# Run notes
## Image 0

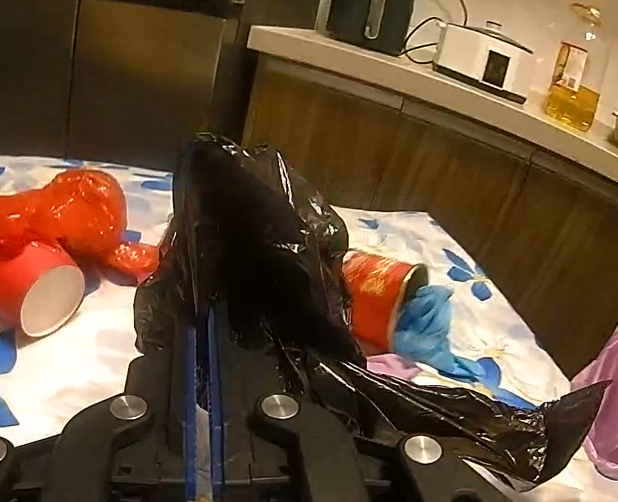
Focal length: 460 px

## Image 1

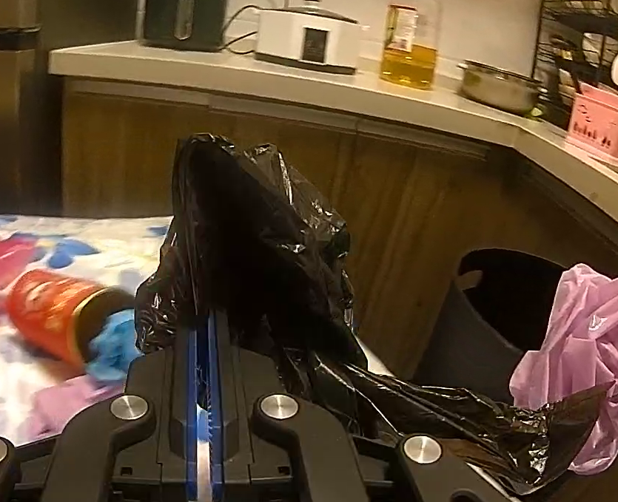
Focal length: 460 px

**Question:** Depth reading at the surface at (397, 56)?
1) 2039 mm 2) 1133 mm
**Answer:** 2

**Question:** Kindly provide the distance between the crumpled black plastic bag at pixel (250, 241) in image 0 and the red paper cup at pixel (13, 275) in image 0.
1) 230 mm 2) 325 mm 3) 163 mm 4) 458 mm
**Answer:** 3

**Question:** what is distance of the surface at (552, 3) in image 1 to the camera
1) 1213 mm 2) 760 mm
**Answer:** 1

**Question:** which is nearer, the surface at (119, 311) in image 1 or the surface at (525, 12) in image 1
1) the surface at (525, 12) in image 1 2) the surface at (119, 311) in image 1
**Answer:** 2

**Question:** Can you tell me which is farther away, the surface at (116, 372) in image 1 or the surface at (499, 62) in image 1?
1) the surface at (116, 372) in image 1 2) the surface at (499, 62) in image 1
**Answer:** 2

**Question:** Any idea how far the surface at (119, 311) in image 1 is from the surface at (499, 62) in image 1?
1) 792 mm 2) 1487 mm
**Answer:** 2

